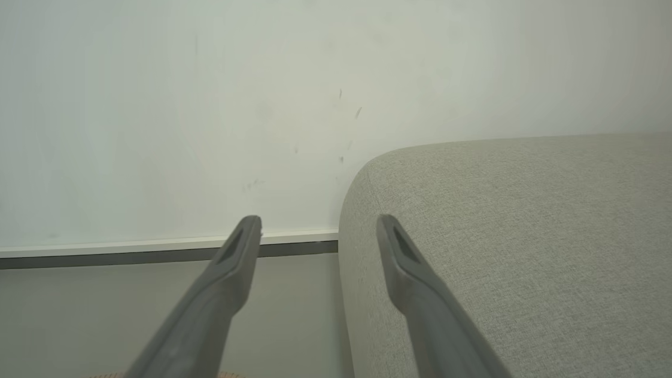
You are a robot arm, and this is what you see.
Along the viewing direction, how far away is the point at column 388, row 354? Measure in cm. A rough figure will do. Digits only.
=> 22
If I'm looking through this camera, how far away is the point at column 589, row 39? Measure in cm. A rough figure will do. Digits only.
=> 51
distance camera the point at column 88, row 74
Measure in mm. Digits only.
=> 479
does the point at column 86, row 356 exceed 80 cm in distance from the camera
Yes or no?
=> no
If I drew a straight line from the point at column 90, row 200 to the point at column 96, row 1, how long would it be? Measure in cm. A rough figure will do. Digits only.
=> 38
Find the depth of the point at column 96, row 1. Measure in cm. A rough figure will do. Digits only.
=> 43
